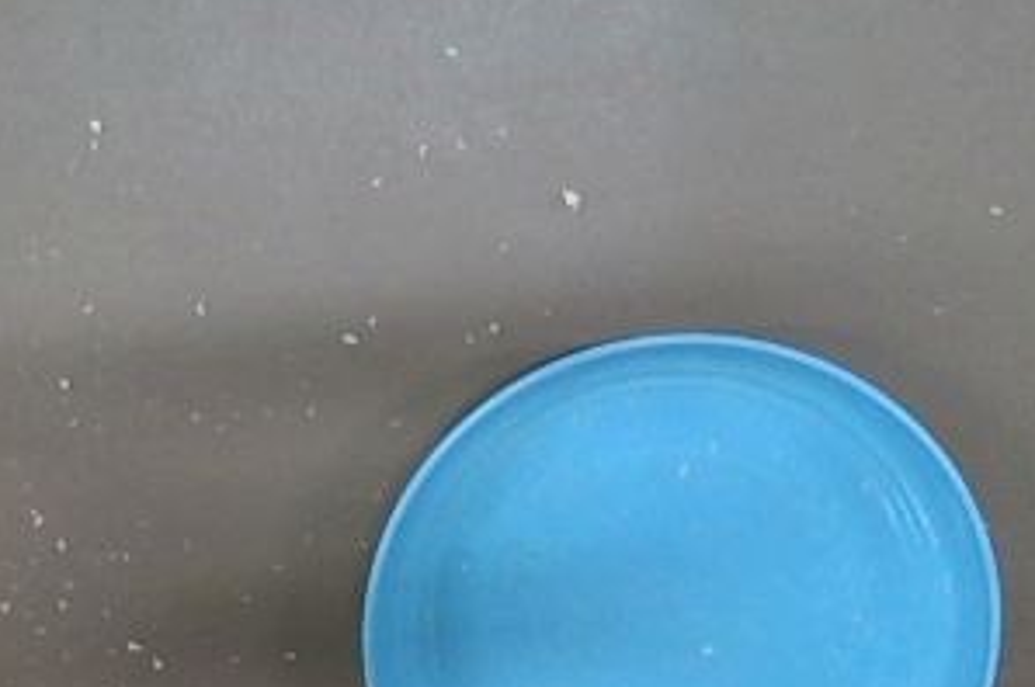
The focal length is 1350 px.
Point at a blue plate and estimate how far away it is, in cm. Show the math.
Pixel: (685, 584)
Endpoints: (366, 628), (998, 628)
Span in pixels = 998 - 366 = 632 px
Physical span ≈ 19.9 cm
Depth = focal length × physical span / span in pixels = 1350 × 19.9 / 632 = 42.5 cm
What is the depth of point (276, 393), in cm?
43.7
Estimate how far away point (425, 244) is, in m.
0.422
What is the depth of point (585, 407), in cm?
42.0
